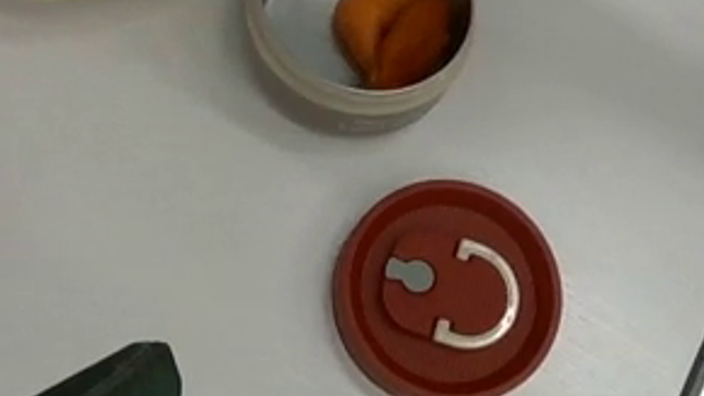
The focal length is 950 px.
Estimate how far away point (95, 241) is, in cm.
45.0
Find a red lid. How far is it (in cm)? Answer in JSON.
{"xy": [447, 287], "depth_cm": 47.1}
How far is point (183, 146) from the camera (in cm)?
47.3
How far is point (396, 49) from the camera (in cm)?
47.7
